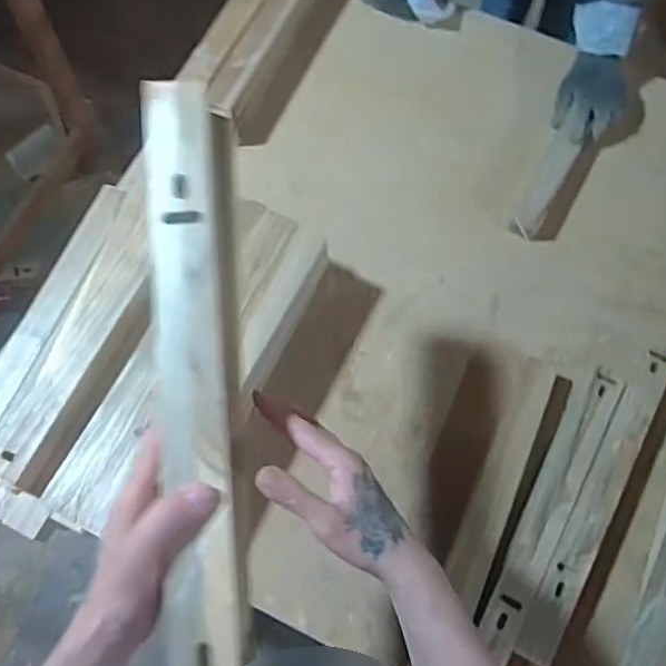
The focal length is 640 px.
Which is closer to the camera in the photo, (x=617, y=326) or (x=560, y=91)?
(x=617, y=326)

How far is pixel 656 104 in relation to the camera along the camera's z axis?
1129mm

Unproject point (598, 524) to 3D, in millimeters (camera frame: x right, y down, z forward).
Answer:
(329, 239, 796)

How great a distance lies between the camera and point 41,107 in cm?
173.7

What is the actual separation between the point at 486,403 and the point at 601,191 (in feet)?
1.42

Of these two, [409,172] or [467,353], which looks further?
[409,172]

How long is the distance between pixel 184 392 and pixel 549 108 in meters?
0.88

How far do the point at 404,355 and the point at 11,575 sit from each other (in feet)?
3.60

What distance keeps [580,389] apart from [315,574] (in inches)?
17.39

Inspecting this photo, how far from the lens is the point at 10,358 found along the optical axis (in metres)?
0.85

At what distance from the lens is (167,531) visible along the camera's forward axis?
41.2cm

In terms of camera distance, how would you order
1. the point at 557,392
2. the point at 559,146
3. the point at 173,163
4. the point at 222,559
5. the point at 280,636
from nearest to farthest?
the point at 222,559, the point at 173,163, the point at 280,636, the point at 557,392, the point at 559,146

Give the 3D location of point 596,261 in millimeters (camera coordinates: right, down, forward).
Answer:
(408, -110, 1010)

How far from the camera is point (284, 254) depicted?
0.83 metres

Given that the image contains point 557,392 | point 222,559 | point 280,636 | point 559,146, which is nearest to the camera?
point 222,559

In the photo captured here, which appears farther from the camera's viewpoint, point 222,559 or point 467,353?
point 467,353

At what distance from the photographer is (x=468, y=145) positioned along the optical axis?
1086 millimetres

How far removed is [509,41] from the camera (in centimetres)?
115.7

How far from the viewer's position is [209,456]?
17.15 inches

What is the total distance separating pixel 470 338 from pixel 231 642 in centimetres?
62.3

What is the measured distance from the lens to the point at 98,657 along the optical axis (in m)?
0.41

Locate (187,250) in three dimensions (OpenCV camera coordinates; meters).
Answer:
(-0.108, -0.061, 0.471)

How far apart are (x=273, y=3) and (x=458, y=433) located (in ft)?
2.41
